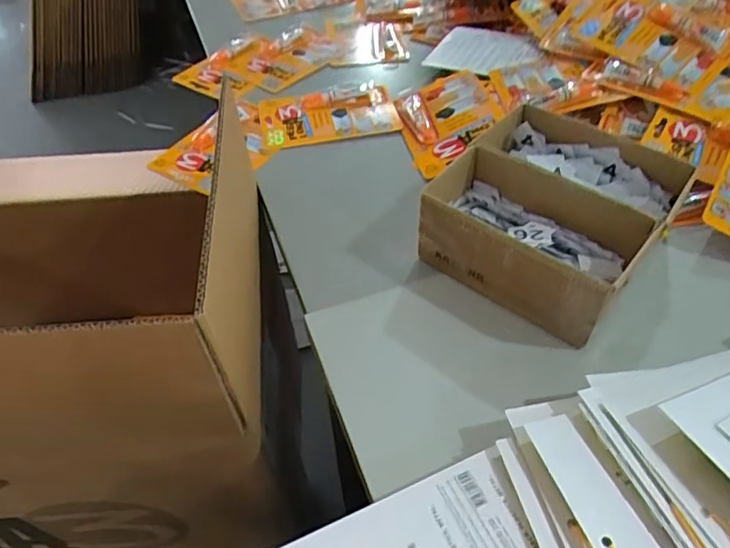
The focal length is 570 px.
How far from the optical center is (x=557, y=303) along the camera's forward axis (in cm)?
41.8

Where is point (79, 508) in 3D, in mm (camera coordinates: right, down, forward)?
(-264, 217, 528)

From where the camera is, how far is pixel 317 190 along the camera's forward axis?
639 millimetres

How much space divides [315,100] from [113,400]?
38.6 centimetres

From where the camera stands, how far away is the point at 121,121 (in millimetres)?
1728

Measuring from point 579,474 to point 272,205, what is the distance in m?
0.420

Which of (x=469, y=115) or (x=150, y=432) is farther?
(x=469, y=115)

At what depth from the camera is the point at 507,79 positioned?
63.0 centimetres

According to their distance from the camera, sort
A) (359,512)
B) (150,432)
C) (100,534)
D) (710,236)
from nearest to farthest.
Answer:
(359,512) < (150,432) < (710,236) < (100,534)

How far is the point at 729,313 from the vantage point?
450 mm

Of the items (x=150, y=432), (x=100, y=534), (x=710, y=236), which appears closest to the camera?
(x=150, y=432)

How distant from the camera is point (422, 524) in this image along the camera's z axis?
0.335m

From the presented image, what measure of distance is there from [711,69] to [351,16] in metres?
0.413

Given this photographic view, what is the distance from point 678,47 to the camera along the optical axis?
1.966 ft

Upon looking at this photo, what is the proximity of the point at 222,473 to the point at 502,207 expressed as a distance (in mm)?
329

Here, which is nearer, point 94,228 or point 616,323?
point 616,323

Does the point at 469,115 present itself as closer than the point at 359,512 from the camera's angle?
No

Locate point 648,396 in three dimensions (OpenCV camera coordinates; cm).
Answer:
(18.0, 7.8, 36.2)

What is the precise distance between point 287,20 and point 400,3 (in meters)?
0.156

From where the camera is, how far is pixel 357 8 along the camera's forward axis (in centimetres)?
72.6

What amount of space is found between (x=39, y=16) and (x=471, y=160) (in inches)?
90.56

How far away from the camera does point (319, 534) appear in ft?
1.101

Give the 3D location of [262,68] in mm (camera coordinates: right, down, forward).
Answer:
(-122, -244, 678)
